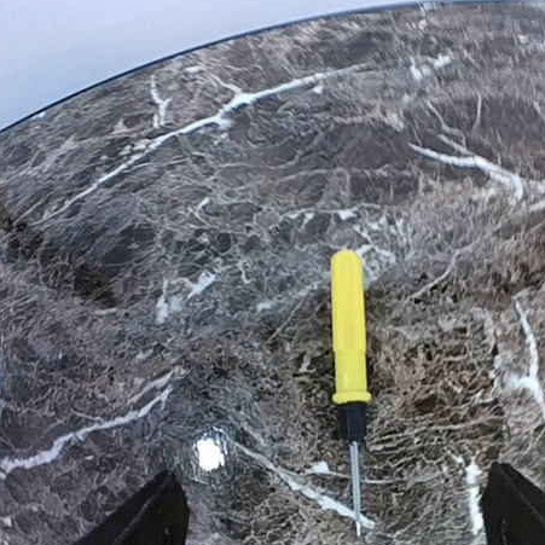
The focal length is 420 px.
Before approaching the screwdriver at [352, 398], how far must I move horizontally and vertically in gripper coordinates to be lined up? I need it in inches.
right by 0.4; down by 1.8
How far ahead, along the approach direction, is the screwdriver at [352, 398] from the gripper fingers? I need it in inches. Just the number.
3.5
